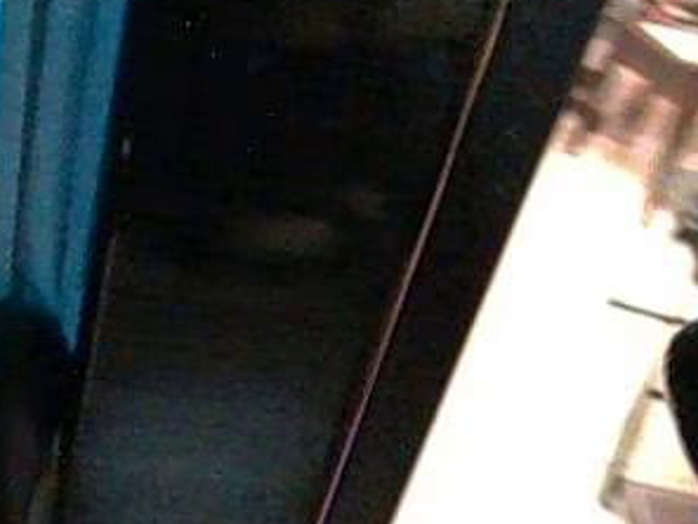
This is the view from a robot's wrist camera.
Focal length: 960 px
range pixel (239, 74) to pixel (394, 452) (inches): 3
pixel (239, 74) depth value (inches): 3
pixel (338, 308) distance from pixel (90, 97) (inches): 1
